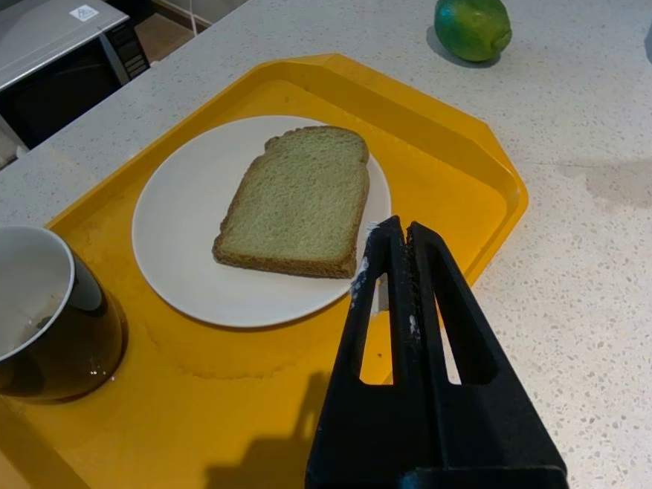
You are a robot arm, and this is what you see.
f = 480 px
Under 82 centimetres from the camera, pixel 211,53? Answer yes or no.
Yes.
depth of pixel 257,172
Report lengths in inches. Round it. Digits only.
16
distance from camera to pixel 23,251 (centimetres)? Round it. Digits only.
30
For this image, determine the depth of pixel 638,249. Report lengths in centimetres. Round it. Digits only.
36
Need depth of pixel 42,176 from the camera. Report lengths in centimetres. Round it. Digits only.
45
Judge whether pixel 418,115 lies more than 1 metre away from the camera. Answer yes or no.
No.
